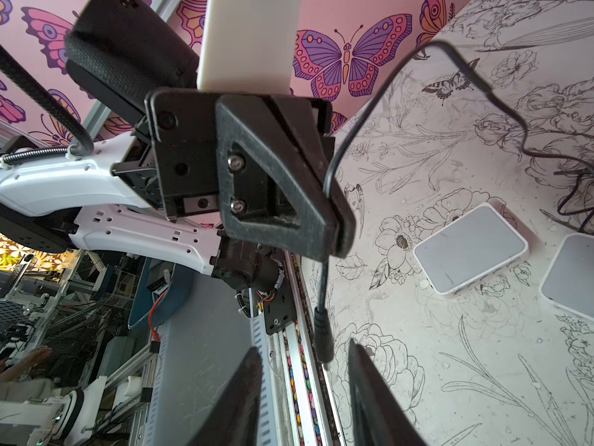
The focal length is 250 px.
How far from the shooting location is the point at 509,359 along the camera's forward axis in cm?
24.7

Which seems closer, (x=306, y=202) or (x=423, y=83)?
(x=306, y=202)

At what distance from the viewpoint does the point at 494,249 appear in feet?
0.891

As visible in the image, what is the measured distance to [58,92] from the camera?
1.673 ft

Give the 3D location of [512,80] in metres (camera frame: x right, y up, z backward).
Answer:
(0.314, 0.194, -0.354)

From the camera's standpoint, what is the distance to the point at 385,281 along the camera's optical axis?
36.6cm

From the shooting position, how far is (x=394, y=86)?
1.703 ft

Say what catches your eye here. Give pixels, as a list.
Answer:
- cable (347, 138)
- hanging plug (323, 339)

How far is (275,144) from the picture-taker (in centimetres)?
9.5

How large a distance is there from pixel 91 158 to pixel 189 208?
0.588ft

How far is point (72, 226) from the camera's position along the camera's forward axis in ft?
1.114

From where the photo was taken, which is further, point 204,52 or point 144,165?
point 144,165

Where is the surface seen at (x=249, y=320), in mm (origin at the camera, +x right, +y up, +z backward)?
(-98, -188, -526)

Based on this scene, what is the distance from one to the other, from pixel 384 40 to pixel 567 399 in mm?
630

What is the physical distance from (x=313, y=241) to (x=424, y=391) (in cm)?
29.9

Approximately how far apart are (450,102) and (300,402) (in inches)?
20.02

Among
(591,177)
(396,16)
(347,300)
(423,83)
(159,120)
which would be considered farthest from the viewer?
(396,16)

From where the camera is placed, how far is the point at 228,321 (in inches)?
22.41
